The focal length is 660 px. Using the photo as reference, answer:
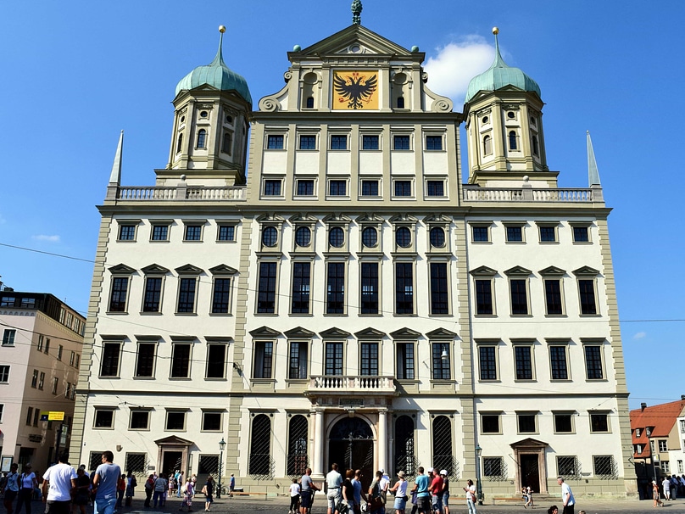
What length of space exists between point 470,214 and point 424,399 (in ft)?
40.2

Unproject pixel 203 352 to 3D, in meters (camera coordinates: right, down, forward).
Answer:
(-8.29, 5.71, 39.84)

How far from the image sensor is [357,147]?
1727 inches

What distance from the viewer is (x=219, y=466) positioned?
3759 cm

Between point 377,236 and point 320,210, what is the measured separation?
404cm

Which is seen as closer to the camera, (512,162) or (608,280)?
(608,280)

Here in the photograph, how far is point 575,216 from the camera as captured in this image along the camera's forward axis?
42.1m

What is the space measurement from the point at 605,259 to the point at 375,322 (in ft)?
50.0

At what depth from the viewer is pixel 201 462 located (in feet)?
124

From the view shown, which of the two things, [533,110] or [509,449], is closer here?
[509,449]

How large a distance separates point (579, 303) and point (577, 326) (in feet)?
4.79

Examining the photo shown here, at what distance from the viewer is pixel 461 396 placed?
3849 cm

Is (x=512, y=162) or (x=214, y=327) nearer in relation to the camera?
(x=214, y=327)

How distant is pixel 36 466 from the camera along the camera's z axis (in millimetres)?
54090

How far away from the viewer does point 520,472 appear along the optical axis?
37.4m

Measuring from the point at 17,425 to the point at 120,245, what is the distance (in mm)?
19940

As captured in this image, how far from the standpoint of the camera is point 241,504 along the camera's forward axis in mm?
33051

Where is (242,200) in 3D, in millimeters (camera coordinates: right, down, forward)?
(-6536, -3681, 43206)

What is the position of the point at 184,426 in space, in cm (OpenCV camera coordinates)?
(-917, 982, 3872)

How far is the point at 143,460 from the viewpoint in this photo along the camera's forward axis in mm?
38247

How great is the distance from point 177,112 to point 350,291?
2203 cm
